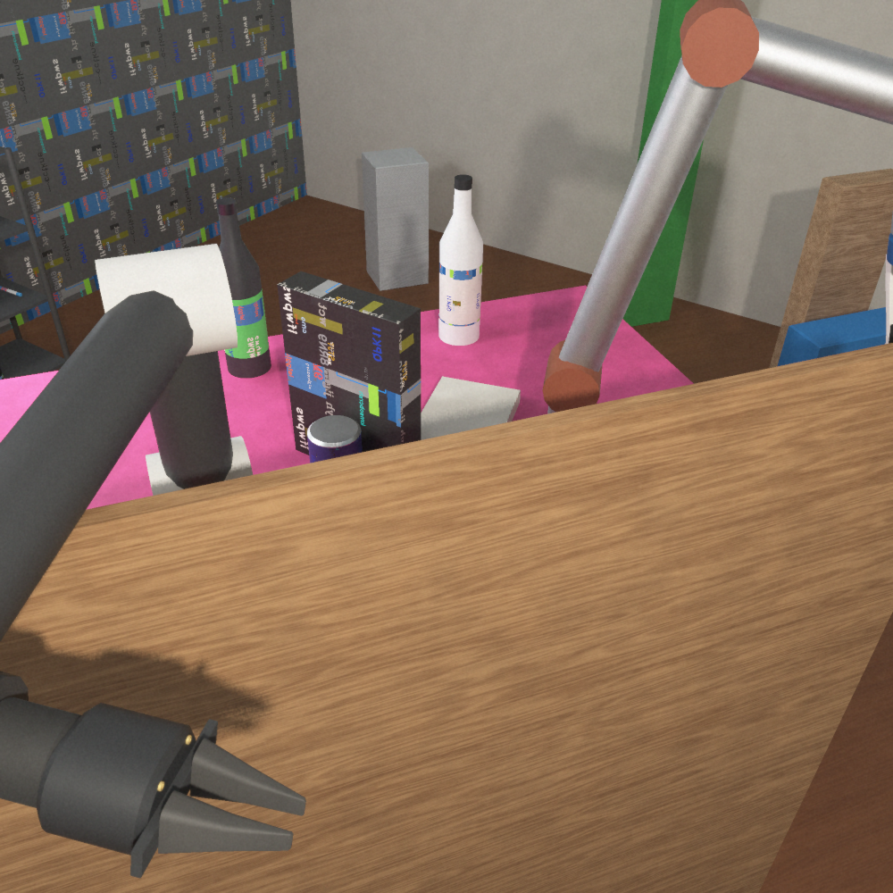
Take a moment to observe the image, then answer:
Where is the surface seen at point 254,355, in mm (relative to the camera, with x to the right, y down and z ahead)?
(-328, -155, 1467)

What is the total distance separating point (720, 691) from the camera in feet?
3.726

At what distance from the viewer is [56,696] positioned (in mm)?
728

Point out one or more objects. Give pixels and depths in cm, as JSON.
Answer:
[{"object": "bottle", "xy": [461, 271], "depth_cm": 149.9}]

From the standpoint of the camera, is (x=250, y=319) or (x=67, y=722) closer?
(x=67, y=722)

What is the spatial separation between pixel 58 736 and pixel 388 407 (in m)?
0.744

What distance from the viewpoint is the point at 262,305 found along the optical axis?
143.8cm

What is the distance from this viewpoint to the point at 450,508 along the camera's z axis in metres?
0.765

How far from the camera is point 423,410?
4.503ft

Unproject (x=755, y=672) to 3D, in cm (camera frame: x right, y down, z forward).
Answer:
(40.9, 30.0, 114.0)

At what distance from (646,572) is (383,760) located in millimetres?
357

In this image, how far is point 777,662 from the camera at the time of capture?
114.5 cm

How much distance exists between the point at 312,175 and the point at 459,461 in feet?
13.234

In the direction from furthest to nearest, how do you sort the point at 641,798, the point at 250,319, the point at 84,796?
1. the point at 250,319
2. the point at 641,798
3. the point at 84,796

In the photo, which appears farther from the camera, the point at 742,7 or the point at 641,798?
the point at 641,798

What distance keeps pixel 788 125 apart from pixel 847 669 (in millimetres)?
2441

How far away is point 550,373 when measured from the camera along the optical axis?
116.3cm

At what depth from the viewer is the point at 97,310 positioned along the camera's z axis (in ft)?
11.439
